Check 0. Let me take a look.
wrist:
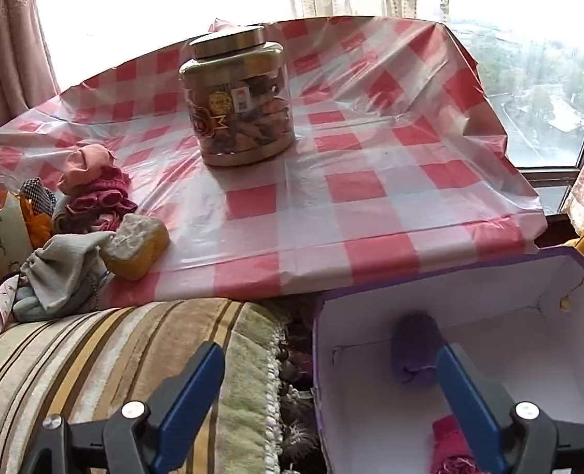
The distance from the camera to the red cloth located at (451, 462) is 19.7 cm.
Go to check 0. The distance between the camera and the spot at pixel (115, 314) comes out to 21.1 cm.
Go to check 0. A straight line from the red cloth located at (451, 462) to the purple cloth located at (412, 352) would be 11.6 cm long.
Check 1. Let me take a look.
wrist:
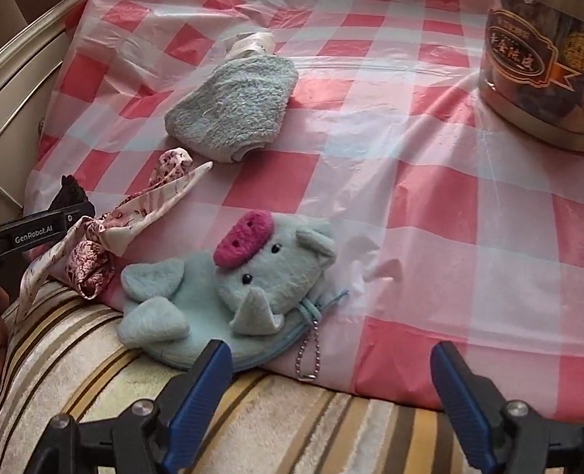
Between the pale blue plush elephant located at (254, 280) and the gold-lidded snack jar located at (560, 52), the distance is 23.8 cm.
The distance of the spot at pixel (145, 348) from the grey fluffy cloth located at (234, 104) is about 17.7 cm.
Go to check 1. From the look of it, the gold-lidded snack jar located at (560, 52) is 12.4 cm from the camera.
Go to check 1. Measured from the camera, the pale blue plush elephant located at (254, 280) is 15.1 cm away.
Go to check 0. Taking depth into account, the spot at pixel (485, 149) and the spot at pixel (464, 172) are 4.2 cm apart.
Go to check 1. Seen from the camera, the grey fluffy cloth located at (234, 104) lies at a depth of 22.3 cm.
